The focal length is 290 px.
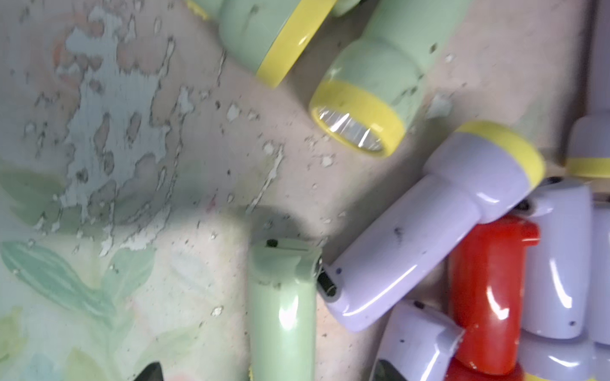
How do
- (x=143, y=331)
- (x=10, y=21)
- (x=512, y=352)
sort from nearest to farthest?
(x=10, y=21) → (x=143, y=331) → (x=512, y=352)

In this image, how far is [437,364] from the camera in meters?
0.169

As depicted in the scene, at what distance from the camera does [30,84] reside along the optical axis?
4.67 inches

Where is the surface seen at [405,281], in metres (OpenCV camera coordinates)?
(0.049, 0.044, 0.152)

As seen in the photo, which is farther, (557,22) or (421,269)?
(557,22)

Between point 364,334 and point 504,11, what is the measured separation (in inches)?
7.72

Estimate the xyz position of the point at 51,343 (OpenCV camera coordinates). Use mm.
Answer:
(-141, 79, 140)

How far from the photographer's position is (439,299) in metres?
0.206

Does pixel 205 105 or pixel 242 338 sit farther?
pixel 242 338

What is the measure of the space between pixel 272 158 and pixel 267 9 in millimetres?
69

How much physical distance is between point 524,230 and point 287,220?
0.126 meters

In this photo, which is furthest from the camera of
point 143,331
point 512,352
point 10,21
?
point 512,352

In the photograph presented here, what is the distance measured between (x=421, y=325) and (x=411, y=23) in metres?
0.145

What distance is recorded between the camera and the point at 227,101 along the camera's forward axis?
14.5cm

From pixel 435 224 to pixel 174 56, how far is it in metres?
0.148

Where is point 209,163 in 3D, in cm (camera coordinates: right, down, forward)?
(-5.1, -1.3, 14.8)

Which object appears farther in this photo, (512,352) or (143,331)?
(512,352)

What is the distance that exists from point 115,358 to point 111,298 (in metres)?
0.036

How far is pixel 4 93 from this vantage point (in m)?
0.116

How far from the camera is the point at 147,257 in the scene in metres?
0.147

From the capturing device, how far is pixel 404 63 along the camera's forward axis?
0.125 m

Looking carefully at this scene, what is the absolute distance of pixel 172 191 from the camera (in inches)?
5.69

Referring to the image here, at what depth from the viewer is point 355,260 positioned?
15.1 centimetres
